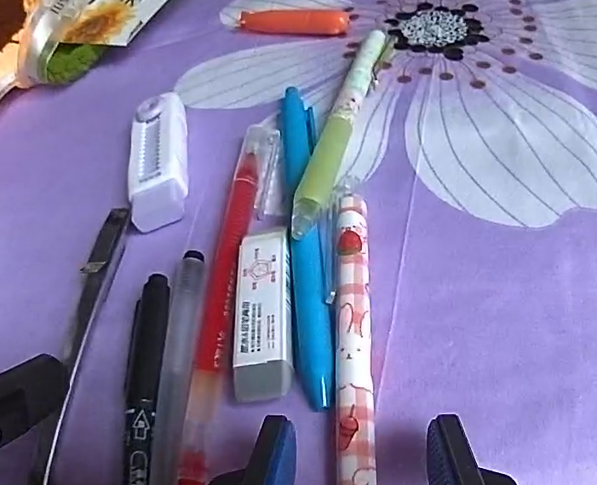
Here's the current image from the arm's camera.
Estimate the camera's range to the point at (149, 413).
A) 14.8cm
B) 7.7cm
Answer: A)
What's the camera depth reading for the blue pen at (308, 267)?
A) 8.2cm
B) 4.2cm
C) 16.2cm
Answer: C)
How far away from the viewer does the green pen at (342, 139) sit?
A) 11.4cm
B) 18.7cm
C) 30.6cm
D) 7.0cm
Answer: B)
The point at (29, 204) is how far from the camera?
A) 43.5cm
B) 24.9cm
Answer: B)
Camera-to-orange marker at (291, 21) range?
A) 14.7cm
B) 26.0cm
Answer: B)
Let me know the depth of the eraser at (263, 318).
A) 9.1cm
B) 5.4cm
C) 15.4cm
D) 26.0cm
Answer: C)
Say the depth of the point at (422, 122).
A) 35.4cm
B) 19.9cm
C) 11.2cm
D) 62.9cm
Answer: B)
